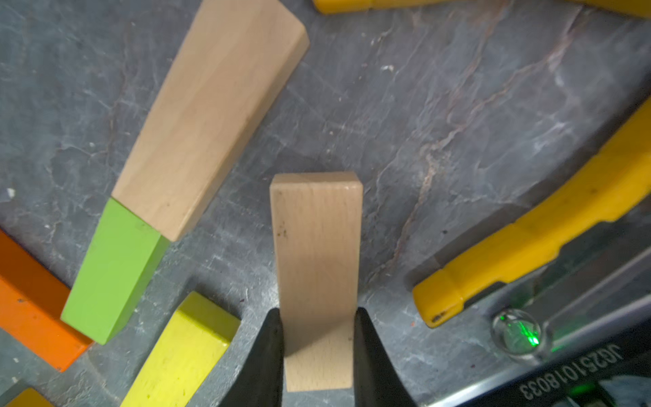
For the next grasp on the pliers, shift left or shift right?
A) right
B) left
A

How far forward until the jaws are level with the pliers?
9 millimetres

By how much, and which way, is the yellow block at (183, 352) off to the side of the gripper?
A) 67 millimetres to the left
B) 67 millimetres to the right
A

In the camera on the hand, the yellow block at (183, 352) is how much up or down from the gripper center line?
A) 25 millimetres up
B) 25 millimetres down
B

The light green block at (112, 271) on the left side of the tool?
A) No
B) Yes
B

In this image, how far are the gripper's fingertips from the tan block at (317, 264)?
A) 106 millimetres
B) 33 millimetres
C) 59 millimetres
B

